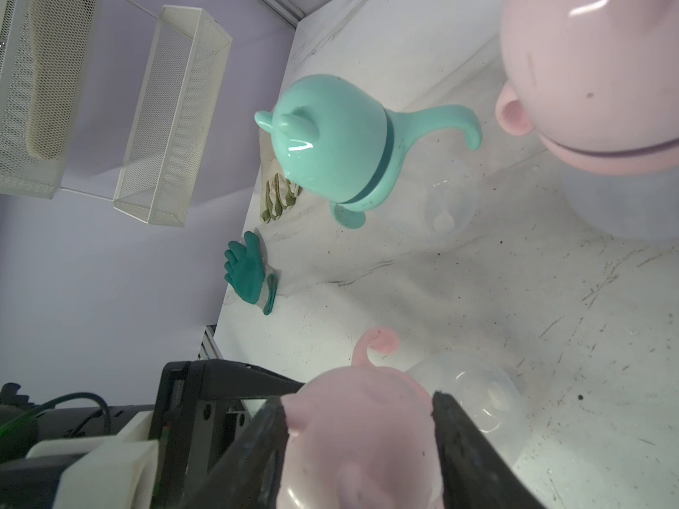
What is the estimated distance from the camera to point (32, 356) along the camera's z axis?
561 millimetres

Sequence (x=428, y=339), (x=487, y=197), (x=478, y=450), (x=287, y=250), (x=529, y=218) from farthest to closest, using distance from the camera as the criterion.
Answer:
(x=287, y=250), (x=428, y=339), (x=487, y=197), (x=529, y=218), (x=478, y=450)

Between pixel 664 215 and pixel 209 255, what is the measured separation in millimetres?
727

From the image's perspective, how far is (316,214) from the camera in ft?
1.486

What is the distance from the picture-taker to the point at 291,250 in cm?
49.2

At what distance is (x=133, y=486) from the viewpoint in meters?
0.096

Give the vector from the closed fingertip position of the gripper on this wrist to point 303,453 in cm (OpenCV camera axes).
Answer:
(-2.0, 2.1, 1.4)

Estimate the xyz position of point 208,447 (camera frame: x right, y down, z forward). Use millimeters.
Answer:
(-74, 103, 170)

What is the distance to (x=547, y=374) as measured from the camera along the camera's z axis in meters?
0.197

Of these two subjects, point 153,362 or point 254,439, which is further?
point 153,362

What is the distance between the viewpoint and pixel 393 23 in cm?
38.3

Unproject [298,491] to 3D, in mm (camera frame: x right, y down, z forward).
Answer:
(-15, 82, 108)

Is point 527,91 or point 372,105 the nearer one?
point 527,91

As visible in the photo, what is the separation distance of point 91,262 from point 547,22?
0.724m

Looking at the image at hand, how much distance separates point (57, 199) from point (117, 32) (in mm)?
282

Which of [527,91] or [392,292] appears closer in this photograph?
[527,91]

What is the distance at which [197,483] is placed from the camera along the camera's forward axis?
0.162 metres

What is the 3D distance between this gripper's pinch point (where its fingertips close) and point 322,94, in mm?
141

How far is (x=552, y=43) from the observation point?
6.9cm

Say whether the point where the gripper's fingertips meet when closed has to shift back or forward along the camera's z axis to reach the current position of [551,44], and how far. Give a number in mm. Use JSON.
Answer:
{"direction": "back", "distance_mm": 27}

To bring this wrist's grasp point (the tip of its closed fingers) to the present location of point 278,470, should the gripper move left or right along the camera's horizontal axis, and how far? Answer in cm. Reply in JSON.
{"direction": "left", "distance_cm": 2.5}

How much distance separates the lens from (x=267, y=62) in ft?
2.147

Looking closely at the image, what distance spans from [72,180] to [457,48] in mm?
635

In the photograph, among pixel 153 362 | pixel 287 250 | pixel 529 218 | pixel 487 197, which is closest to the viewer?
pixel 529 218

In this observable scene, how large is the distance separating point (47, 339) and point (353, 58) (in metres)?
0.721

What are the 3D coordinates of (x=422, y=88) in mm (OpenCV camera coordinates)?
(98, -182, 326)

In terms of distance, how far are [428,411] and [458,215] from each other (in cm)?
17.6
